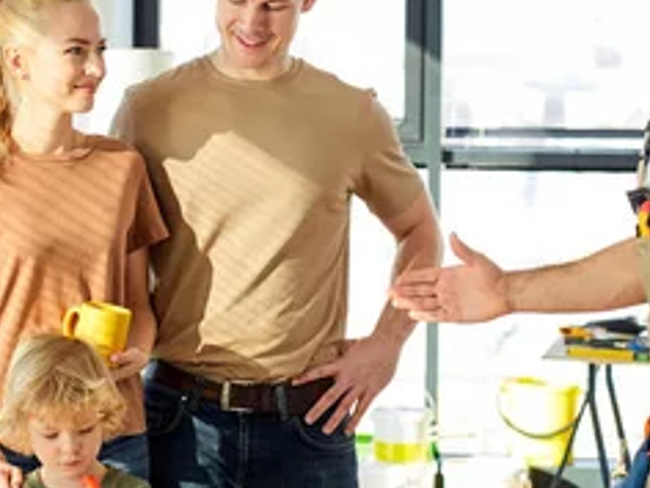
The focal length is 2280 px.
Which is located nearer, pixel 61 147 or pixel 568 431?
pixel 61 147

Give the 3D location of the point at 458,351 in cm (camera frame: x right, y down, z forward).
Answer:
(43, 34, 733)

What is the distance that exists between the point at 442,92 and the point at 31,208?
165 inches

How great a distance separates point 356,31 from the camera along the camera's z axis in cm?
728

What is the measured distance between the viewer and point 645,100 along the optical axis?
7.22 m

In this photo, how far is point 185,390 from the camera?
338cm

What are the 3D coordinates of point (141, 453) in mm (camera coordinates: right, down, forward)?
(-261, 298, 3242)

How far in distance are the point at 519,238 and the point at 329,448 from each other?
3900 millimetres

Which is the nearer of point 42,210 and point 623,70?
point 42,210

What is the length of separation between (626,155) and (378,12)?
0.91 metres

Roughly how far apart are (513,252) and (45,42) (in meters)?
4.21

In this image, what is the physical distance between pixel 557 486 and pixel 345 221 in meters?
3.41

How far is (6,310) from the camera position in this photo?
10.4ft

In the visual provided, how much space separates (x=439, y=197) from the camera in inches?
287

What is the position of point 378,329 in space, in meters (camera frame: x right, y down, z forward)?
(0.08, 0.13, 3.53)

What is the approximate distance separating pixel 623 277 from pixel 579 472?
13.3ft

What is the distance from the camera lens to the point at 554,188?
7231mm

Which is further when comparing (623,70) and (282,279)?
(623,70)

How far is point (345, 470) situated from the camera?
3.47 meters

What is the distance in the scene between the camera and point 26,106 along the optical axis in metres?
3.24

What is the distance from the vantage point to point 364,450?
281 inches
